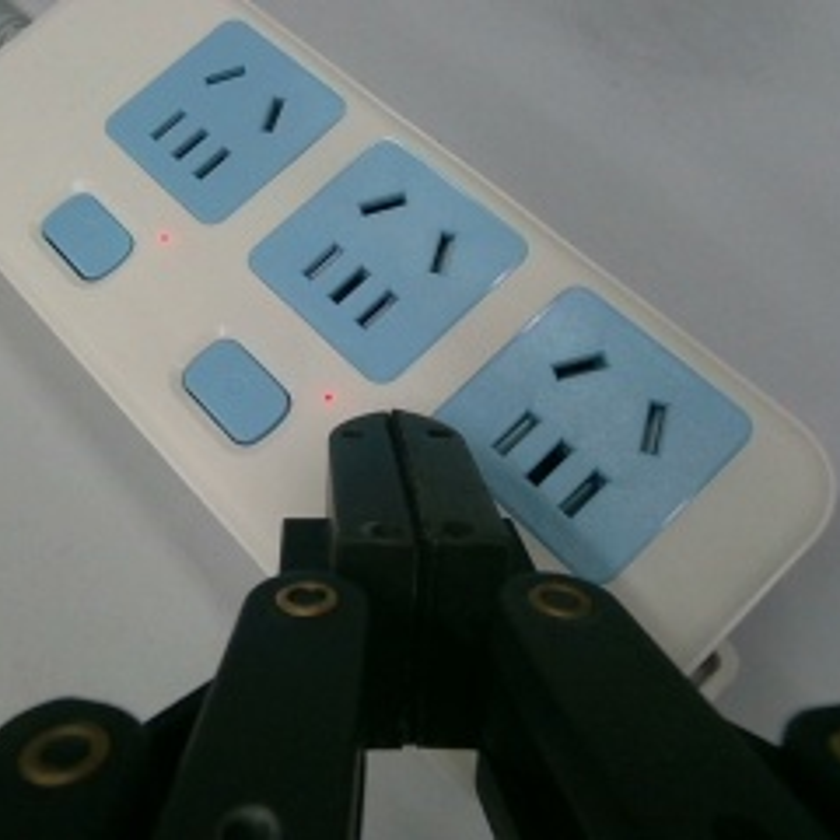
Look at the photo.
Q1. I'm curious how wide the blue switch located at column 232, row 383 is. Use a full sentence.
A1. The real width of the blue switch located at column 232, row 383 is roughly 0.01 m.

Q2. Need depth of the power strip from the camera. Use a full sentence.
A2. The power strip has a depth from the camera of 0.13 m.

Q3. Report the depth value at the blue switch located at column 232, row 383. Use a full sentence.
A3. From the lens, the blue switch located at column 232, row 383 is about 0.12 m away.

